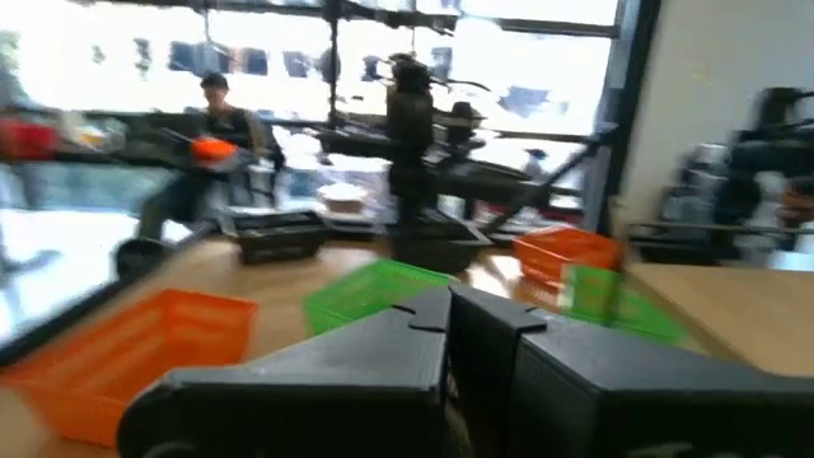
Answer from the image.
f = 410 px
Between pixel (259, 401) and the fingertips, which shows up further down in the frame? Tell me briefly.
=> In the frame, pixel (259, 401) appears further down.
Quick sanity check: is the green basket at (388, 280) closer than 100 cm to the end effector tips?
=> Yes.
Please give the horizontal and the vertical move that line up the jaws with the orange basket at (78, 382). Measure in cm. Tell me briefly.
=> Roughly 27.9 cm left and 17.0 cm down.
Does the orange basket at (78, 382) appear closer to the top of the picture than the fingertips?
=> No.
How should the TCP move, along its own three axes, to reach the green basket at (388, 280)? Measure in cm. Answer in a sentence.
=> It's 4.0 cm left, 18.5 cm down and 38.4 cm forward in the gripper's frame.
